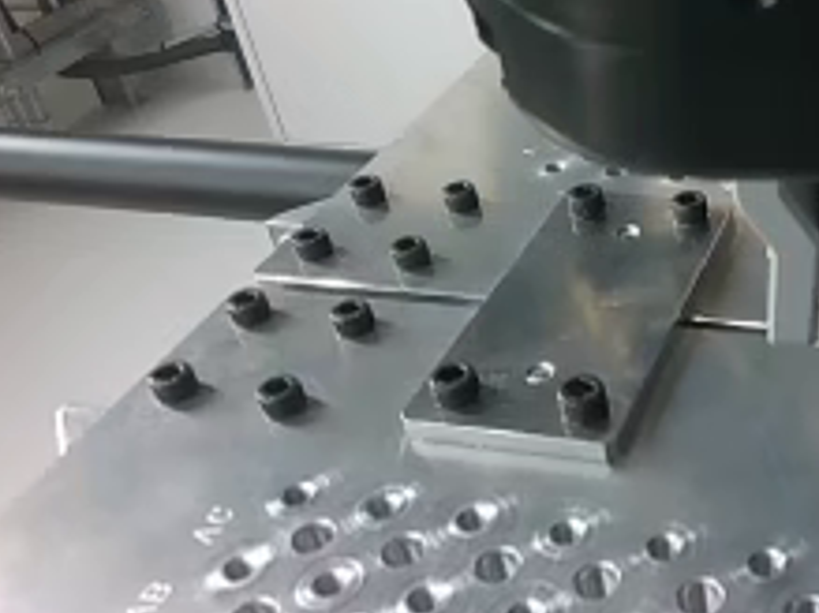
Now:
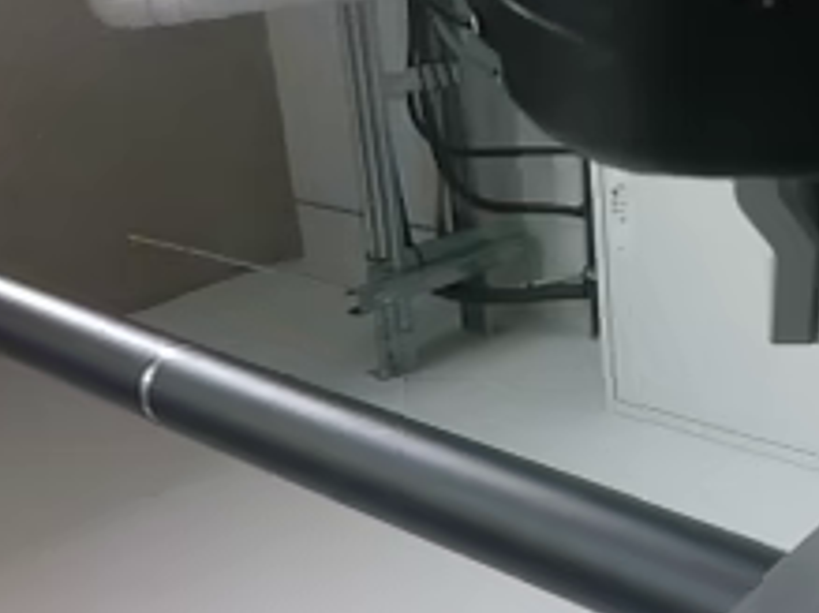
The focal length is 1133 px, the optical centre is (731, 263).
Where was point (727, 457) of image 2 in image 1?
hidden
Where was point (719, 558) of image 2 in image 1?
[351, 166]
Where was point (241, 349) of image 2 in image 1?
out of view
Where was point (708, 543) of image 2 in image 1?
[342, 160]
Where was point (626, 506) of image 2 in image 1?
[281, 152]
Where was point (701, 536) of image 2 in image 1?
[337, 156]
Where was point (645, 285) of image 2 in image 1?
[285, 23]
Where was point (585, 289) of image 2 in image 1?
[224, 40]
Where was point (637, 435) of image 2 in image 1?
hidden
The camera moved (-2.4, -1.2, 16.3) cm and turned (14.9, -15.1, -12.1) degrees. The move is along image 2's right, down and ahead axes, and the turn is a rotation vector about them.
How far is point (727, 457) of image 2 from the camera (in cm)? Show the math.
Same point in image 1: hidden, so can't triangulate
Estimated depth ≈ 166.2 cm
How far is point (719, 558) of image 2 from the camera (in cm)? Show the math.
Same point in image 1: (351, 166)
Lens distortion: small
Without the rotation = (351, 166) rotated by (-14.9, 15.1, 12.1) degrees = (658, 416)
Parallax in y = 416 - 558 = -142 px
Pixels from centre = 416 - 263 = 153 px
Depth = (focal length · move down - pixels from centre · move ahead) / parallax = (1133 · (-1.2) - 153 · 16.3) / (-142) = (-1359.6 - 2493.9) / (-142) = -3853.5 / (-142) = 27.1 cm
